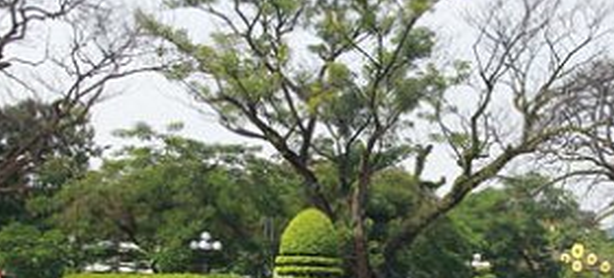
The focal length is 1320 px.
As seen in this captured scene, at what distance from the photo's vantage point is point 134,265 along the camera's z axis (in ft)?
198

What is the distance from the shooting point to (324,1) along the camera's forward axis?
47.3 m

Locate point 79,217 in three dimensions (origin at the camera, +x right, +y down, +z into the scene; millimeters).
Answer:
(-9579, 3349, 56947)

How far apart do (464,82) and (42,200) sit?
71.7ft

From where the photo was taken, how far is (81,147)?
64094 mm

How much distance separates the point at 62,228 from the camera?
58.3 m

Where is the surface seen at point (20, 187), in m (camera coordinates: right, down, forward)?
(-13.03, 2.23, 61.78)

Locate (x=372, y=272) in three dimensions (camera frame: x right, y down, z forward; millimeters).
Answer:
(2490, 5070, 50239)

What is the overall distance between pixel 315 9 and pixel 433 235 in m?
18.3

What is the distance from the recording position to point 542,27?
154 ft

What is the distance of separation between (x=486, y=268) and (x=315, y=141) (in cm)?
834

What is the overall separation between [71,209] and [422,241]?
1623cm

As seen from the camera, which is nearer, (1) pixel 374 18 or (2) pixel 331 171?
(1) pixel 374 18

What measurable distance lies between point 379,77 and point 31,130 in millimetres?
15006

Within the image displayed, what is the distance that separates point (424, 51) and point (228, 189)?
13.2 m

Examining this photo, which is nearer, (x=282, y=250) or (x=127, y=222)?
(x=282, y=250)

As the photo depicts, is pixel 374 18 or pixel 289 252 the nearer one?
pixel 289 252

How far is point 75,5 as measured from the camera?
48784 mm

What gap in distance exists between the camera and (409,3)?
46.3 metres

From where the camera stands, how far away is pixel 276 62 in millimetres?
47011

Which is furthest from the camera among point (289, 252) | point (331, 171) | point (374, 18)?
point (331, 171)

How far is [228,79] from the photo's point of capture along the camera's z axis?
46328mm

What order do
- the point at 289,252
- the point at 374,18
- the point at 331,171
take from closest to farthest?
the point at 289,252 → the point at 374,18 → the point at 331,171
